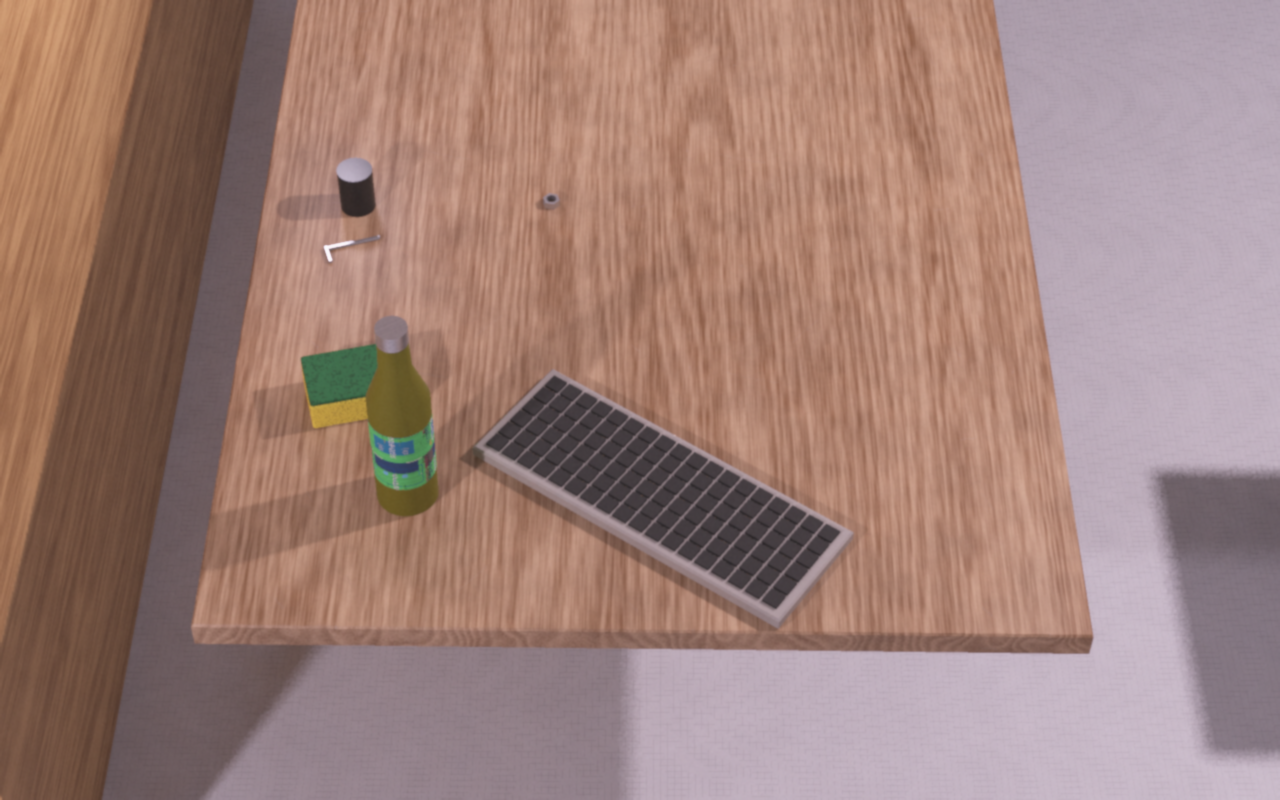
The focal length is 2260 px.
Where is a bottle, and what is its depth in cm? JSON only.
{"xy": [400, 425], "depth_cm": 206.7}
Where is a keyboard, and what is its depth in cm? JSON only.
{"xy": [665, 497], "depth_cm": 216.4}
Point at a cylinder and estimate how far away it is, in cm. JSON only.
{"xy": [356, 187], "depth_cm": 240.8}
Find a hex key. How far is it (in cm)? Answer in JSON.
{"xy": [346, 245], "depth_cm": 240.7}
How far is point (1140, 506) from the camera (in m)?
3.046
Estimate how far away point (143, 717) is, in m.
2.801
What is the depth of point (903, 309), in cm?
235.8
